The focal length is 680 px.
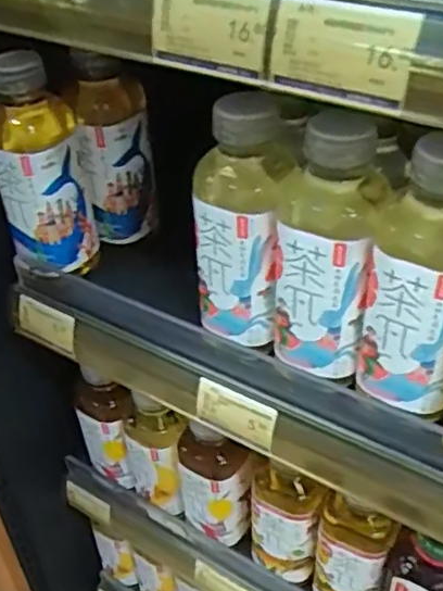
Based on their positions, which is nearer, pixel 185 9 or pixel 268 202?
pixel 185 9

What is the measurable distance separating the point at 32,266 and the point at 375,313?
0.31 metres

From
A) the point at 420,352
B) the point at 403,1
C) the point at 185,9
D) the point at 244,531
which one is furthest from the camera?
the point at 244,531

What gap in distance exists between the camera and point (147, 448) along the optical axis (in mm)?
634

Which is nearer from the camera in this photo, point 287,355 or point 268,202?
point 268,202

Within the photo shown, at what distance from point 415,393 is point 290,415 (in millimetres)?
87

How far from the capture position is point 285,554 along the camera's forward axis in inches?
23.81

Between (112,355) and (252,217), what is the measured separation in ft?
0.67

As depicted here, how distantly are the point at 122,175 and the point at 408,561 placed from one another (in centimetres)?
39.0

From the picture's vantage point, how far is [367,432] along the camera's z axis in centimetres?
44.2

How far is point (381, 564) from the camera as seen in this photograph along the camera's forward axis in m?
0.54

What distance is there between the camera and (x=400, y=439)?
433mm

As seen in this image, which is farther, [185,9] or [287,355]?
[287,355]

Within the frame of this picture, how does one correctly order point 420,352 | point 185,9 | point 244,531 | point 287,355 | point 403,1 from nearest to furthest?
point 403,1
point 185,9
point 420,352
point 287,355
point 244,531

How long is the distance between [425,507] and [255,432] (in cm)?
12.6

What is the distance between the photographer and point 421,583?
0.52 metres

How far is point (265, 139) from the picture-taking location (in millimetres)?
424

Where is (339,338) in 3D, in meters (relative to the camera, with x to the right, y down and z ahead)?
(0.077, 0.028, 0.444)

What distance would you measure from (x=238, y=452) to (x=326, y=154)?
305 millimetres

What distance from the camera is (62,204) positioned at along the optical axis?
564mm

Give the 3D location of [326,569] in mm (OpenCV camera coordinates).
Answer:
(91, 238, 575)

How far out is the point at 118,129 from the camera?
1.833 feet

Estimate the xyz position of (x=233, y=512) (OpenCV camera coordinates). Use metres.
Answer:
(0.012, 0.207, 0.636)
